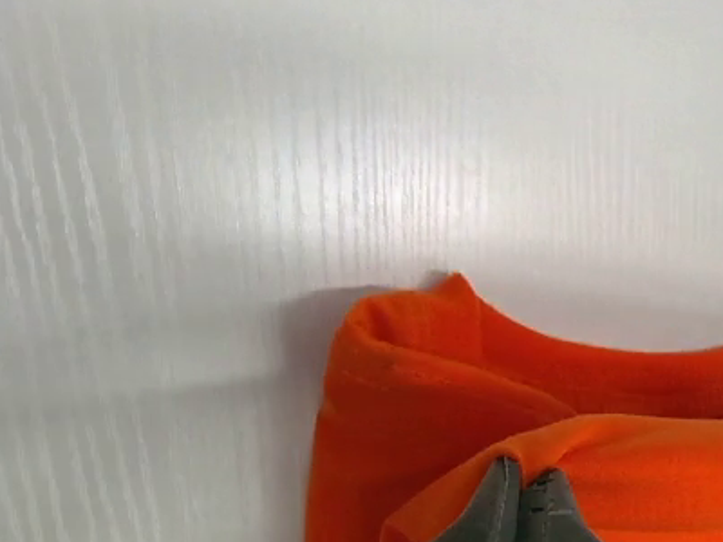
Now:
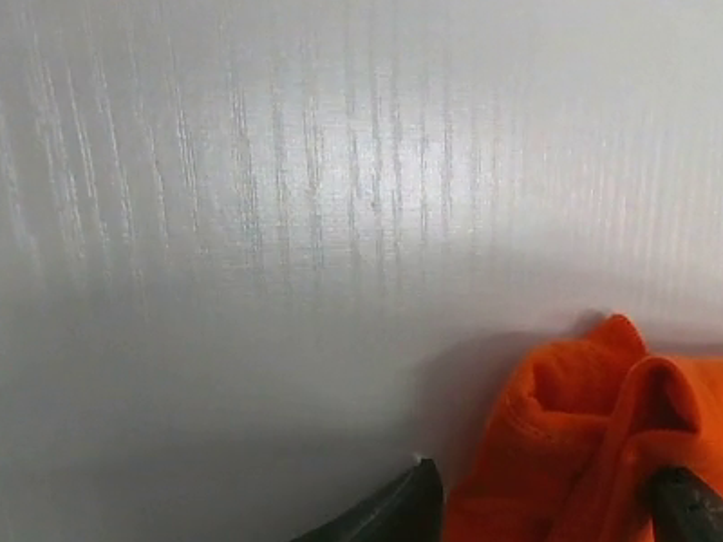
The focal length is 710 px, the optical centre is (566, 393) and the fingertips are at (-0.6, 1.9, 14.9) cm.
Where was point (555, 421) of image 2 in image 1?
[395, 352]
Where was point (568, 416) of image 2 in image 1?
[407, 350]
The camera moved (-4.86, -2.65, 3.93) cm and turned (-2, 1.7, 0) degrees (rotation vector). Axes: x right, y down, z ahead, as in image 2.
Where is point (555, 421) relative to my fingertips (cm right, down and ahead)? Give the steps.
In image 1: (395, 352)
Lens distortion: small
Without the rotation = (395, 352) rotated by (2, -1.7, 0) degrees = (372, 327)
Parallax in x = 372 - 555 = -183 px
Pixels from centre = 372 - 566 = -194 px
Depth = (focal length × move right - pixels from centre × move ahead) / parallax = (710 × (-4.86) - (-194) × 3.93) / (-183) = (-3450.6 - (-762.42)) / (-183) = -2688.18 / (-183) = 14.7 cm
Right of the camera = (x - centre x) × depth / focal length = (555 - 566) × 14.7 / 710 = -0.2 cm
Down from the camera = (y - centre y) × depth / focal length = (421 - 393) × 14.7 / 710 = 0.6 cm
From the fingertips = (right, down, depth) - fingertips = (-0.2, 0.6, 14.7) - (-0.6, 1.9, 14.9) = (0.4, -1.3, -0.2) cm
Would closing now pinch that exact spot? maybe
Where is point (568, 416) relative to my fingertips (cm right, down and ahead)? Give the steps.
In image 1: (407, 350)
Lens distortion: small
Without the rotation = (407, 350) rotated by (2, -1.7, 0) degrees = (384, 325)
Parallax in x = 384 - 568 = -184 px
Pixels from centre = 384 - 566 = -182 px
Depth = (focal length × move right - pixels from centre × move ahead) / parallax = (710 × (-4.86) - (-182) × 3.93) / (-184) = (-3450.6 - (-715.26)) / (-184) = -2735.34 / (-184) = 14.9 cm
Right of the camera = (x - centre x) × depth / focal length = (568 - 566) × 14.9 / 710 = 0.0 cm
Down from the camera = (y - centre y) × depth / focal length = (416 - 393) × 14.9 / 710 = 0.5 cm
From the fingertips = (right, down, depth) - fingertips = (0.0, 0.5, 14.9) - (-0.6, 1.9, 14.9) = (0.6, -1.4, 0.0) cm
Would closing now pinch that exact spot? maybe
